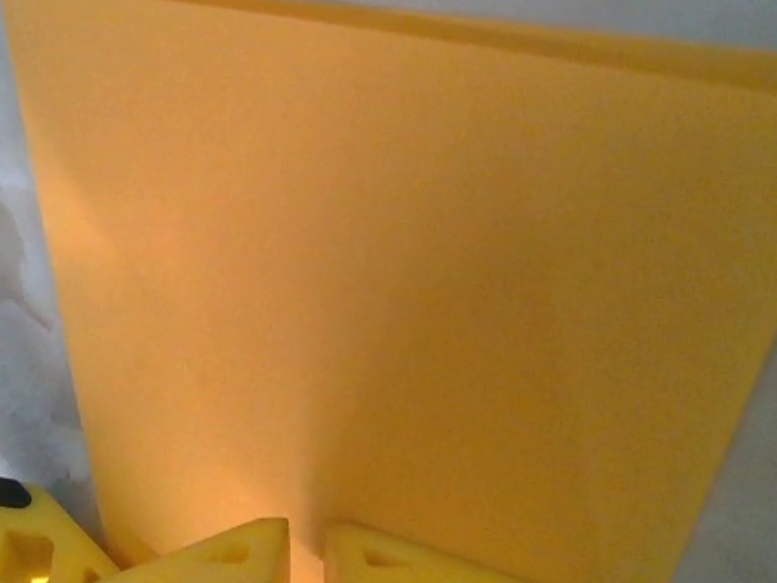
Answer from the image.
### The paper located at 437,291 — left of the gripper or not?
No.

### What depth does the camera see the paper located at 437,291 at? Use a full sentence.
The range from the camera to the paper located at 437,291 is 6.6 cm.

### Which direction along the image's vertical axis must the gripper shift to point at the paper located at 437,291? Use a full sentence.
To aim directly at the paper located at 437,291, the end effector must shift, in its own camera frame, up.

